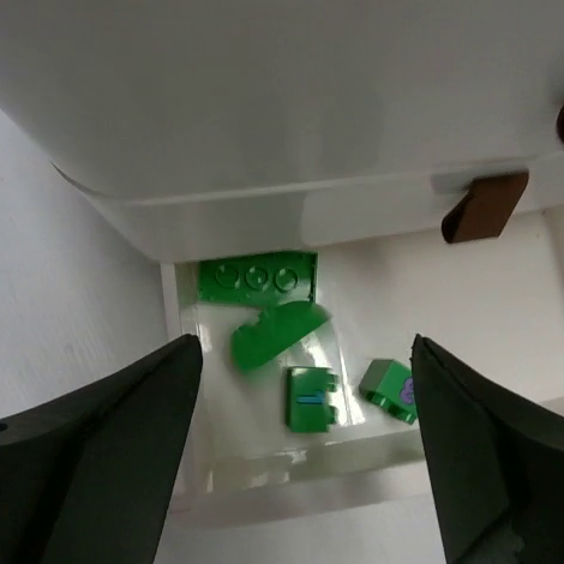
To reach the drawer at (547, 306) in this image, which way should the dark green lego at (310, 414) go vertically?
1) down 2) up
2) up
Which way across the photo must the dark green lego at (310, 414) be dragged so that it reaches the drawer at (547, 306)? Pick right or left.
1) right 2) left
1) right
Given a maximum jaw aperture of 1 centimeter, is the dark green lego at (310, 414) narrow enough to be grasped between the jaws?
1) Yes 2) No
2) No
